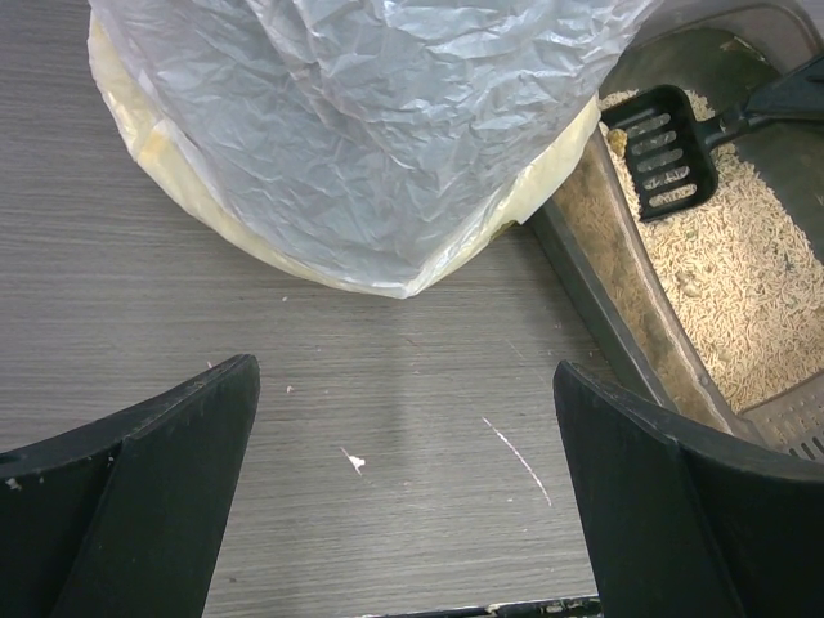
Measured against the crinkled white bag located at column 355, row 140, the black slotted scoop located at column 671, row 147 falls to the right in the image.
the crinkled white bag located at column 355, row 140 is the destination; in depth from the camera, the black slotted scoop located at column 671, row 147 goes closer
